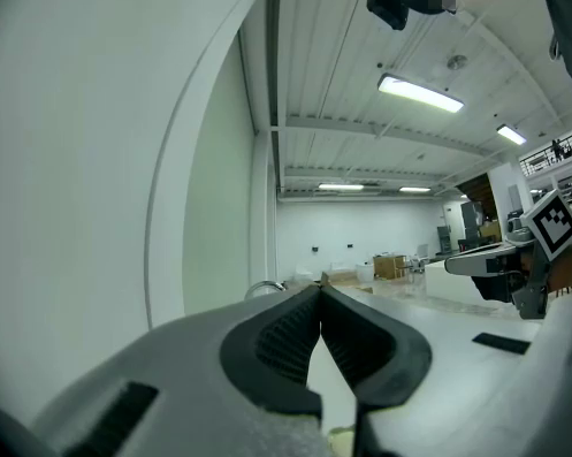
Give an estimate of the distance between point (x=302, y=137) and point (x=356, y=251). (in feet) Return JSON. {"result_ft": 12.3}
I need to know which of point (x=356, y=251) and point (x=231, y=117) is farther from the camera. Return JSON. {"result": "point (x=356, y=251)"}
How far is point (x=274, y=129) to point (x=355, y=101) in feet? Return JSON. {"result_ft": 4.0}
Estimate how far point (x=364, y=264) lies from point (x=208, y=132) in the physical scene. (in feet) Return JSON. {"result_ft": 17.6}
How far off is point (x=355, y=101) from whoever took this picture in feet? Return JSON. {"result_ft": 6.1}
I want to know how far point (x=208, y=132) is from the camera. (in feet) Return JSON. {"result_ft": 2.4}
